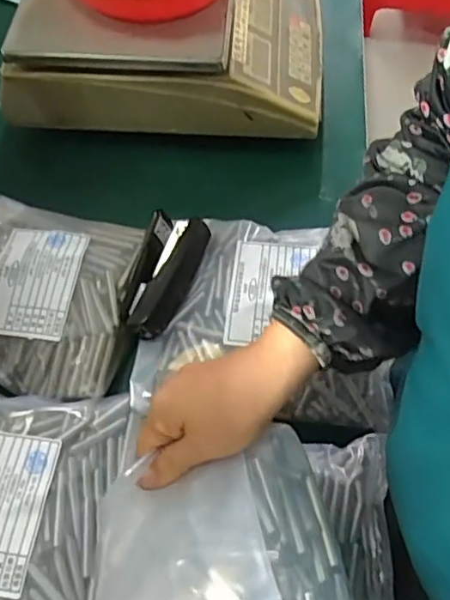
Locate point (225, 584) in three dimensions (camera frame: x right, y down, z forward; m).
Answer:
(0.000, 0.141, 0.300)

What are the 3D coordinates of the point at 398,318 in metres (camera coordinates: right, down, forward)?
(0.104, 0.011, 0.355)

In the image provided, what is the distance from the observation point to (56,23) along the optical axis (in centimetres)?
53.2

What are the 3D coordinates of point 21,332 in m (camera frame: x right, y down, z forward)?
(-0.160, 0.025, 0.460)

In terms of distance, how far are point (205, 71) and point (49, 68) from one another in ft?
0.475

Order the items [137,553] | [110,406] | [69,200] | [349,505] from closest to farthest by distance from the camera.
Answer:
[137,553] → [349,505] → [110,406] → [69,200]

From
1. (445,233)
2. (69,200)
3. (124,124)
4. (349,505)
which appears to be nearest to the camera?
(445,233)

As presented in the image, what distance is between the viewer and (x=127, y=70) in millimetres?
523

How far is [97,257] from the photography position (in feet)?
1.632

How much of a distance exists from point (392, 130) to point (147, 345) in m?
1.780

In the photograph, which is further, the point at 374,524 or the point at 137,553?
the point at 374,524

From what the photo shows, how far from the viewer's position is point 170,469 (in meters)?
0.347

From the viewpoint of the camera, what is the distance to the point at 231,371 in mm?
339

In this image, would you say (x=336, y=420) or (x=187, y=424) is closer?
(x=187, y=424)

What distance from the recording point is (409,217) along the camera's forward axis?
328 mm

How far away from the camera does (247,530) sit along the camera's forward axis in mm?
318

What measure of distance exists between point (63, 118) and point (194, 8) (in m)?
0.166

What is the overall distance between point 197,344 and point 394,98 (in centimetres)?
182.4

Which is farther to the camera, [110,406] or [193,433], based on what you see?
[110,406]

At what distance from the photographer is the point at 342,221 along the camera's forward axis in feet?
1.119

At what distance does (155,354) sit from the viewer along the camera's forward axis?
47.7 centimetres

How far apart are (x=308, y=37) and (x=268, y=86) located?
12.1 cm

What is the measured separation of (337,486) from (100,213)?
402mm
